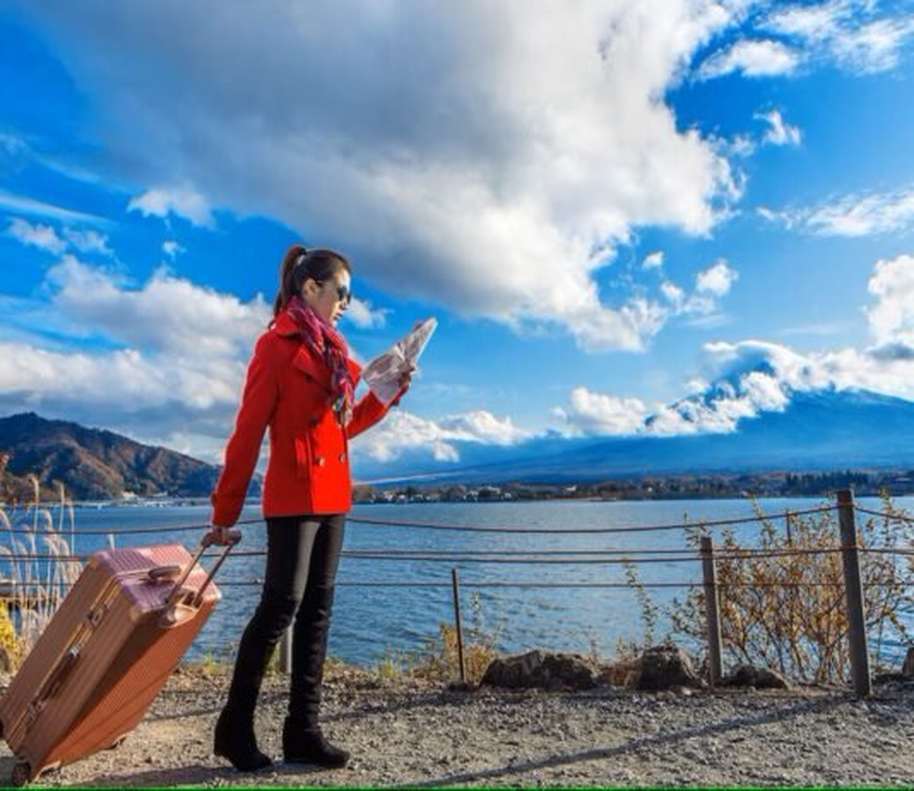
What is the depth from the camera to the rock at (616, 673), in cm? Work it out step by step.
Edges: (600, 673), (638, 673)
Real size across the line of sight ≈ 24.8 cm
Size in pixels = 638 - 600 = 38 px
Focal length ≈ 780 px
Depth = focal length × real size / size in pixels = 780 × 24.8 / 38 = 509.1 cm
